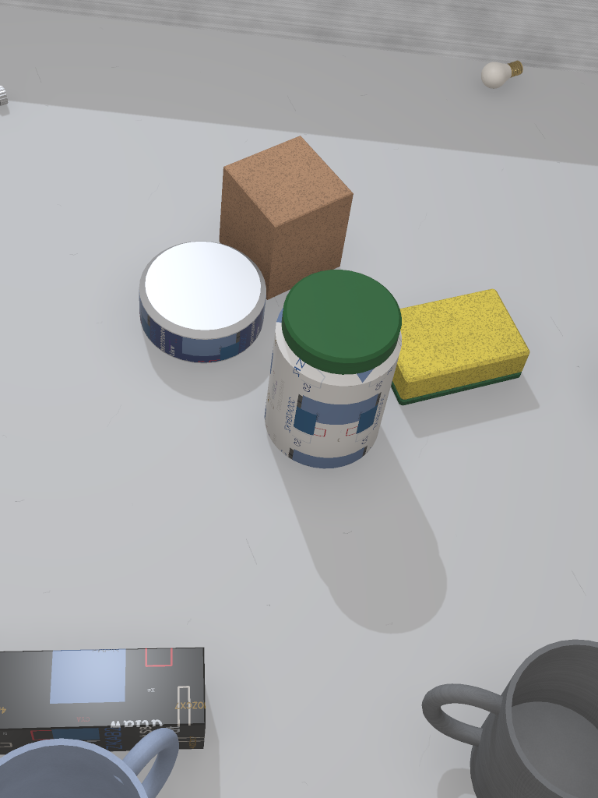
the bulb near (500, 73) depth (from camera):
98.1 centimetres
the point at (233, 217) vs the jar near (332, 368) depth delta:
15.1 centimetres
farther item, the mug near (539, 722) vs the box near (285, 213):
the box
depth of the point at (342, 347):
68.0 centimetres
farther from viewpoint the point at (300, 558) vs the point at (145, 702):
the point at (300, 558)
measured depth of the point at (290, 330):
68.4 centimetres
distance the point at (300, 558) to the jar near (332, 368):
12.6 centimetres
